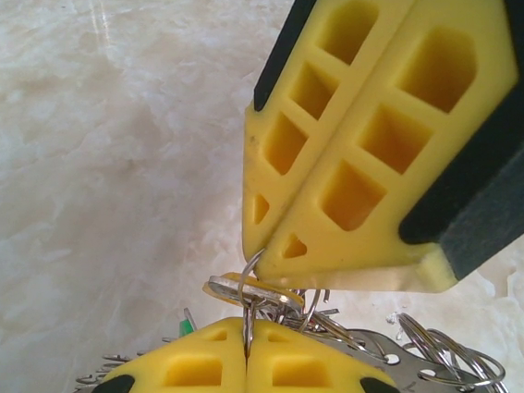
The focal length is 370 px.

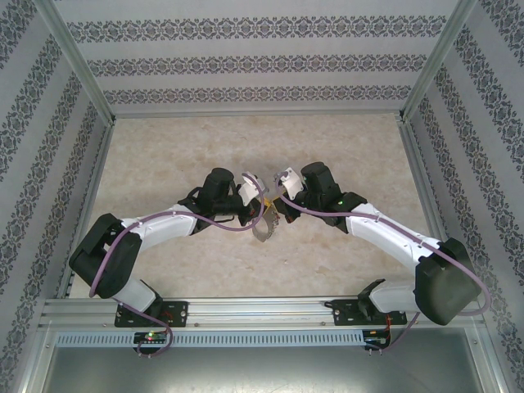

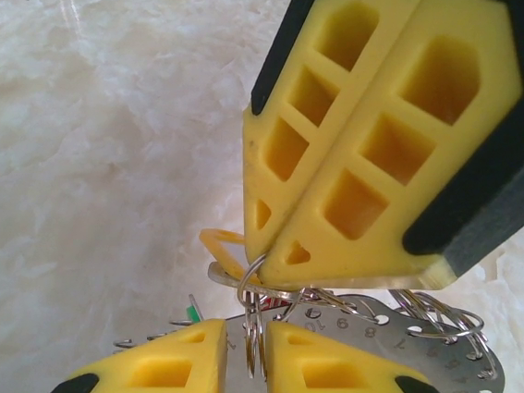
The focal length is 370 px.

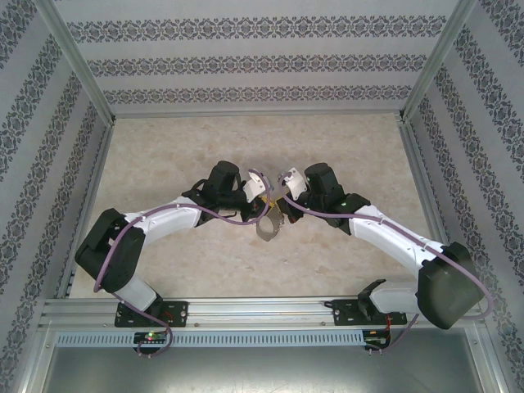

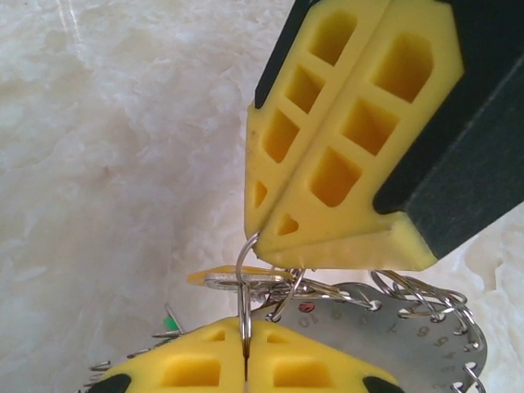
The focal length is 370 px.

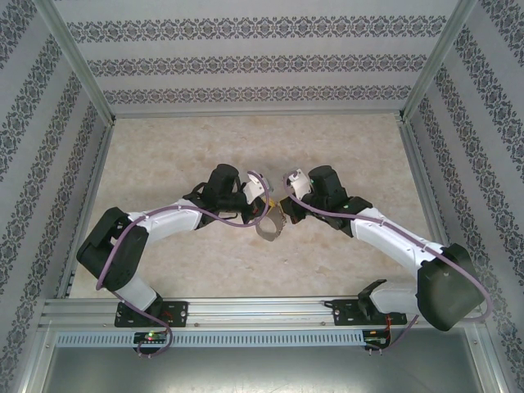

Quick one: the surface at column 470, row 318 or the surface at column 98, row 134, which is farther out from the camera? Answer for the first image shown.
the surface at column 98, row 134
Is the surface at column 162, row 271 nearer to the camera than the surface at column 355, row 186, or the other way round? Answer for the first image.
the surface at column 355, row 186
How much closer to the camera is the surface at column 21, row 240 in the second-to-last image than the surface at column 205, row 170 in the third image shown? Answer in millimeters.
60 mm
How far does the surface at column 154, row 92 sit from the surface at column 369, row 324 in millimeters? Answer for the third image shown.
270 mm
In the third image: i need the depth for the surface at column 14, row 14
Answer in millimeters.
358 mm
